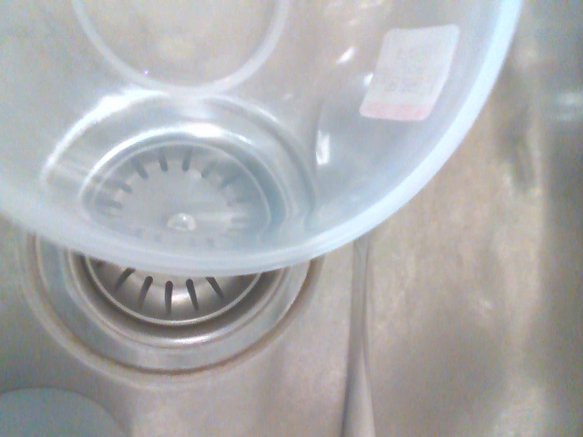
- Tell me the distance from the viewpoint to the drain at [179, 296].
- The drain at [179, 296] has a depth from the camera of 23.3 centimeters.
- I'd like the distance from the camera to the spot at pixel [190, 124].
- From where the picture was taken, the spot at pixel [190, 124] is about 21.4 centimeters away.
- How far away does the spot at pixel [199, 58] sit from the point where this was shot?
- The distance between the camera and the spot at pixel [199, 58] comes out to 20.9 centimeters.
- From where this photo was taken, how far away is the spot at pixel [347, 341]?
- From where the picture was taken, the spot at pixel [347, 341] is about 25.0 centimeters away.
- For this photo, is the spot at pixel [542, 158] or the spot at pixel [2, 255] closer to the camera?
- Checking the spot at pixel [542, 158] against the spot at pixel [2, 255], the one with less depth is the spot at pixel [2, 255].
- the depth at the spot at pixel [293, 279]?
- In camera coordinates, the spot at pixel [293, 279] has a depth of 23.5 centimeters.
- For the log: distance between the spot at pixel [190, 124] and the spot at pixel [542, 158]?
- Straight-line distance, the spot at pixel [190, 124] to the spot at pixel [542, 158]: 15.8 centimeters.
